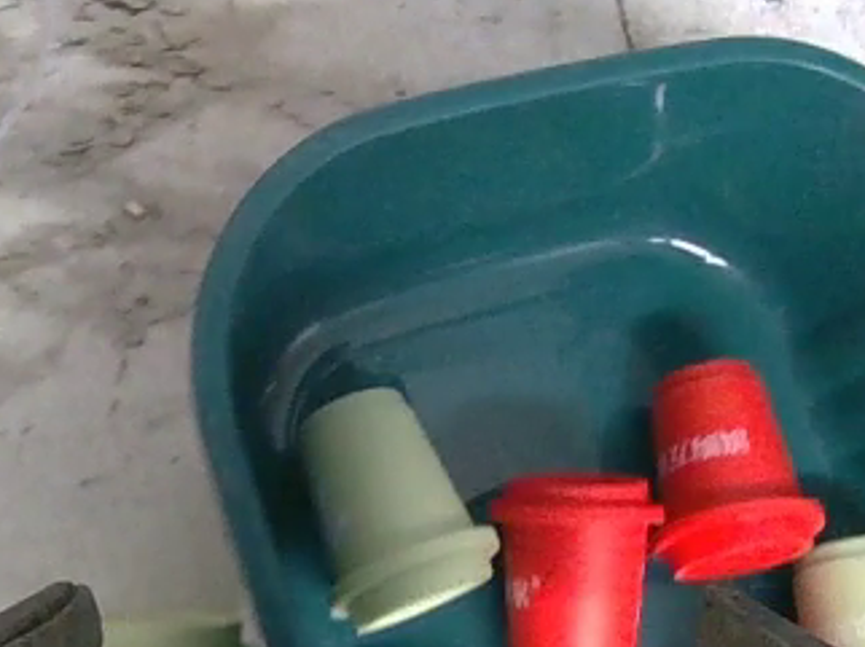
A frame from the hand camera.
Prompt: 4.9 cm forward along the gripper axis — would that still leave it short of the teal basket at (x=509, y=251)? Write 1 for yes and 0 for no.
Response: 1

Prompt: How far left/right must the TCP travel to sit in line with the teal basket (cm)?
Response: Right: 3.1 cm.

